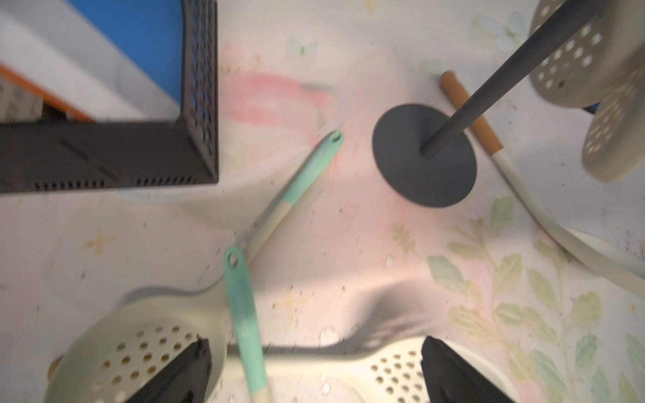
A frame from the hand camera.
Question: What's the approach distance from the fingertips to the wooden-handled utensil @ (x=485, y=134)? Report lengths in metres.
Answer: The wooden-handled utensil @ (x=485, y=134): 0.250m.

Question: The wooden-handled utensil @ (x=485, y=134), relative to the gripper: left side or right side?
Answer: The wooden-handled utensil @ (x=485, y=134)? right.

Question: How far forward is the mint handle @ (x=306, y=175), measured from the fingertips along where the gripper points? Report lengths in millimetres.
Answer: About 177mm.

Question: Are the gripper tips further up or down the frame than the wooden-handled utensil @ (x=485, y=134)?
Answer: In the frame, the gripper tips appear further down.

